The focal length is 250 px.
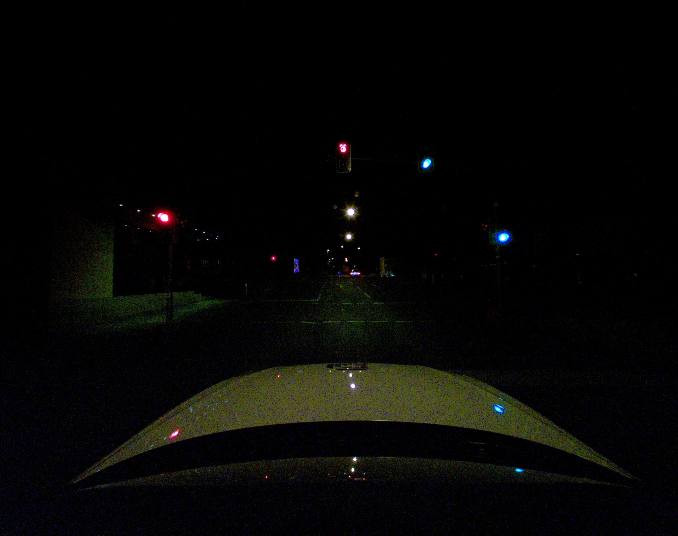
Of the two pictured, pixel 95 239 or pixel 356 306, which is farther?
pixel 356 306

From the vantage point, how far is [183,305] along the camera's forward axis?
33.8 feet

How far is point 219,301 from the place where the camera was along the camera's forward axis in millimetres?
11591

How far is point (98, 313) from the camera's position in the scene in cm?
688

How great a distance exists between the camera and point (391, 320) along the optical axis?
7.48 metres

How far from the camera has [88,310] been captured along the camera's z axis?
662cm

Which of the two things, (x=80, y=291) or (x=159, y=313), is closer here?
(x=80, y=291)

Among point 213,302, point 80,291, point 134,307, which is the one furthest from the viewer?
point 213,302

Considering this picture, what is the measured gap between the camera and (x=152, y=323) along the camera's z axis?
7.21m

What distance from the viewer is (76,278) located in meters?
6.35

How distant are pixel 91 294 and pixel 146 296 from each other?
1861mm

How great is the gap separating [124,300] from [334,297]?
28.6 ft

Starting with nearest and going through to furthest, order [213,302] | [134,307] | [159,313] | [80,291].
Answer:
[80,291], [134,307], [159,313], [213,302]

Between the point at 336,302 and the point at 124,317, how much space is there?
7390 millimetres

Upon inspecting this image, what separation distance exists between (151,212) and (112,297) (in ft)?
8.72

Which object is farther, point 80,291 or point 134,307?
point 134,307

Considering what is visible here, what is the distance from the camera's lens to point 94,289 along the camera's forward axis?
681cm

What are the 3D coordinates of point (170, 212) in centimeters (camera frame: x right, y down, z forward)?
(-545, -167, 798)

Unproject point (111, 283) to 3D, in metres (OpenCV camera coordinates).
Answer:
(-6.67, 0.47, 7.29)

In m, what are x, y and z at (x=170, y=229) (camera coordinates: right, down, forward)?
(-5.19, -1.11, 7.62)

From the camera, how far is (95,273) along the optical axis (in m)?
6.82

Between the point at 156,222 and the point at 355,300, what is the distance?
846cm

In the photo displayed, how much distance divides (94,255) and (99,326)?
1.86 meters
